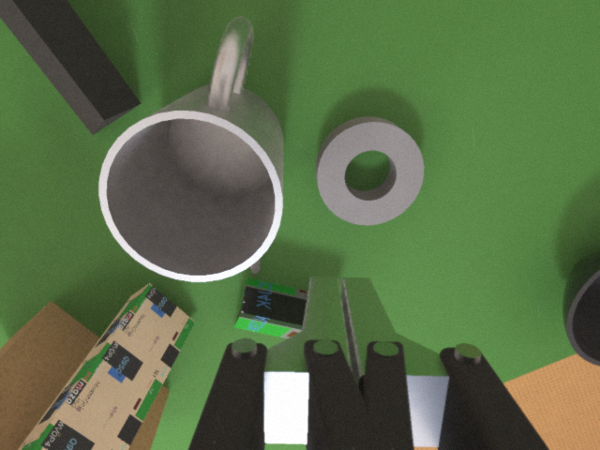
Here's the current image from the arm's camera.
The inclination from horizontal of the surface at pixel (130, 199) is 90 degrees.
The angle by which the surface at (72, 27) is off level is 90 degrees.
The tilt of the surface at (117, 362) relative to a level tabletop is 73 degrees.
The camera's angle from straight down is 23 degrees.
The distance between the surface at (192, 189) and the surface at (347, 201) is 9.9 centimetres.
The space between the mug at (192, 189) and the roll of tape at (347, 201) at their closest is 2.1 centimetres.
